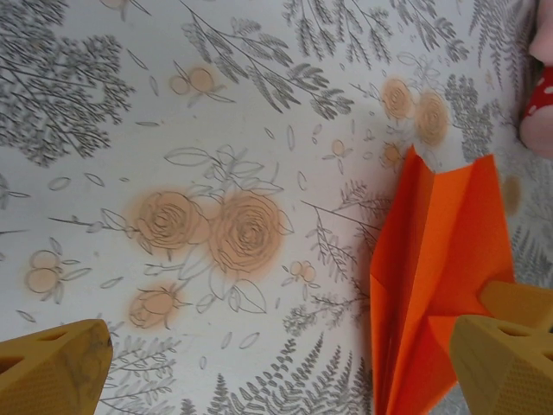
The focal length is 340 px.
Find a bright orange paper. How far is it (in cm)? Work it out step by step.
Location: (442, 245)
Opposite edges: (442, 174), (442, 396)
Size in pixels = 396 − 174 = 222 px
Physical size ≈ 13.0 cm
Distance = focal length × physical size / size in pixels = 340 × 13.0 / 222 = 19.9 cm
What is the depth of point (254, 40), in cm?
17.2
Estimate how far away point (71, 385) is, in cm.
7.8
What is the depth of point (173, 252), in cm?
15.7
